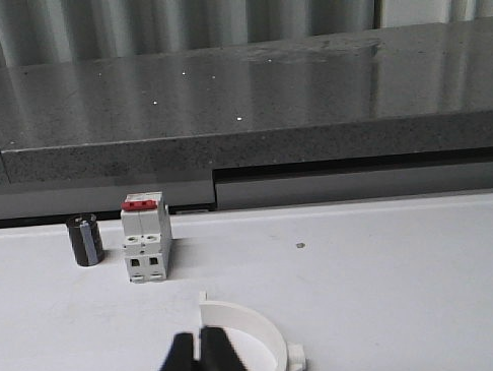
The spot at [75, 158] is 8 cm above the table.
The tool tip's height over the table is 18 cm.
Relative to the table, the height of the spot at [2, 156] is 9 cm.
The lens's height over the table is 26 cm.
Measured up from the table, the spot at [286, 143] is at 8 cm.
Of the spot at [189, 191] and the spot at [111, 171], the spot at [111, 171] is higher.
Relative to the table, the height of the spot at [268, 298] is 0 cm.
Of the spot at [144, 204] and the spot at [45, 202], the spot at [144, 204] is higher.
